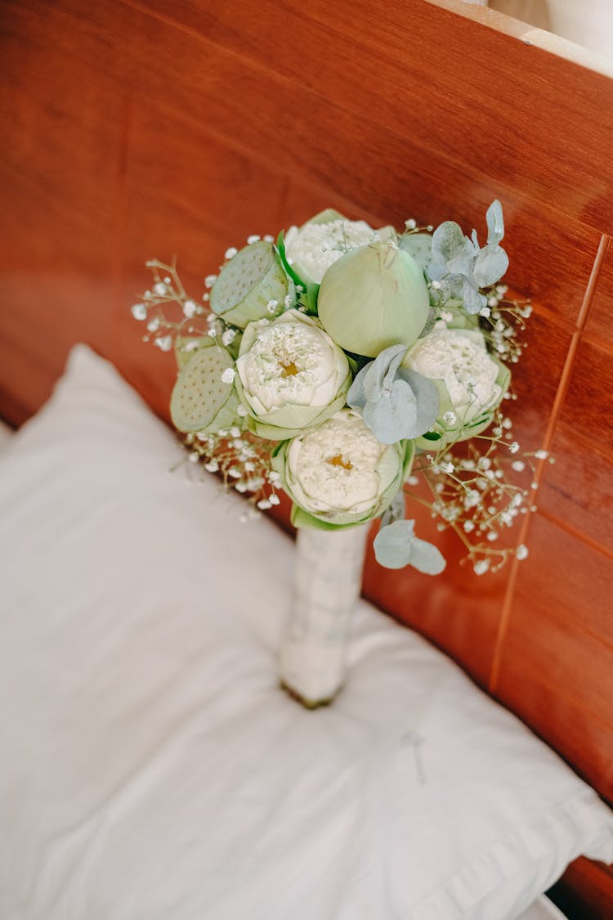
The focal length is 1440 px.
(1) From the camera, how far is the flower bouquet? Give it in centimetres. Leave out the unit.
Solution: 83.4
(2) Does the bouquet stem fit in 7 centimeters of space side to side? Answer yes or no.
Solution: yes
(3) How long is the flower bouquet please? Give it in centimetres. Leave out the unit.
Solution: 29.2
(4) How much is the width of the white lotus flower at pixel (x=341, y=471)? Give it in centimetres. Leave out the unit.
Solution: 7.4
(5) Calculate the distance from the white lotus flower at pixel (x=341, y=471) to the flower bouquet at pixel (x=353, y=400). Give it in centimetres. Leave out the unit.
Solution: 4.2
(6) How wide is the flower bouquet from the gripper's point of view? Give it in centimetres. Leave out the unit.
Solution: 20.2
